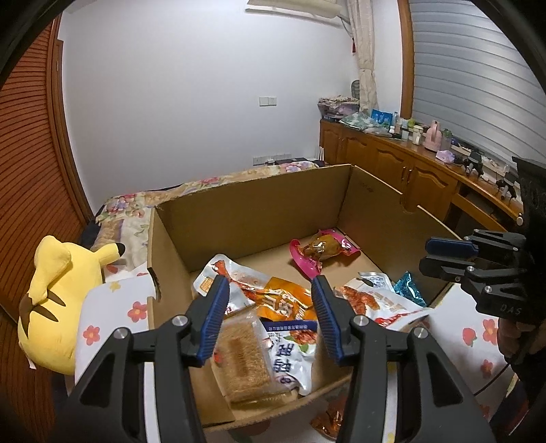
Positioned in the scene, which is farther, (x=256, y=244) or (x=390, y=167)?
(x=390, y=167)

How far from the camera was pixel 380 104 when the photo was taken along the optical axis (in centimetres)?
157.1

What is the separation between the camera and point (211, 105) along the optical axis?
154.2 centimetres

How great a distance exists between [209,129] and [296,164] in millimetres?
887

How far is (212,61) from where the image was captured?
1305mm

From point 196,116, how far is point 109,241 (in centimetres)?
131.9

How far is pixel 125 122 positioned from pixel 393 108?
7.789 ft

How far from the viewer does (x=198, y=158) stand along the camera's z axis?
1.781 meters

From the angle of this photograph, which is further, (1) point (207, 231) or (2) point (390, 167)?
(2) point (390, 167)

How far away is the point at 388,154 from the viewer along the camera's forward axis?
4.292 ft

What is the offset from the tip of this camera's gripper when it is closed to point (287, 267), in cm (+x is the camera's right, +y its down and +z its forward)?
(2.4, 2.7, 17.6)

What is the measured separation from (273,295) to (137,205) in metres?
1.043

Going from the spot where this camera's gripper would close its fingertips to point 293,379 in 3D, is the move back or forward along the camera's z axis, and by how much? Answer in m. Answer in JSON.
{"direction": "forward", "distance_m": 0.033}

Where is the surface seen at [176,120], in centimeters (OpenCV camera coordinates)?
(-81.0, -90.2, 149.9)

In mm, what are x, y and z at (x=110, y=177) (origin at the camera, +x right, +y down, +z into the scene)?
(-1505, -452, 1491)

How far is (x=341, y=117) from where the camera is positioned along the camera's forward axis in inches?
66.78

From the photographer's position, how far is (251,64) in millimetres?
1436

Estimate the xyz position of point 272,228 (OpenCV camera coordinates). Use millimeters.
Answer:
(2, 4, 314)

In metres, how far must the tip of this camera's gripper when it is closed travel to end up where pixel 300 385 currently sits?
0.128

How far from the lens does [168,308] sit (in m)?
0.147

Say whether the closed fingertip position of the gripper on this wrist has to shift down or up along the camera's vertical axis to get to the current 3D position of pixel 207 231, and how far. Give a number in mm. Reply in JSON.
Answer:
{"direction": "up", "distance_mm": 27}

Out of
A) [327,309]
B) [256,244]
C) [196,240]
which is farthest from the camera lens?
[256,244]

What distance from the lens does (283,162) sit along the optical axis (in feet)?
6.749

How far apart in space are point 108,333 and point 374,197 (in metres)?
0.437

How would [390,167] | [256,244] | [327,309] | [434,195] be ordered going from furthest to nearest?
[390,167], [434,195], [256,244], [327,309]

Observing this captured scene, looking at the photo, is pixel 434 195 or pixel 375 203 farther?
pixel 434 195

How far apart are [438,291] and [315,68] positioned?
7.176 feet
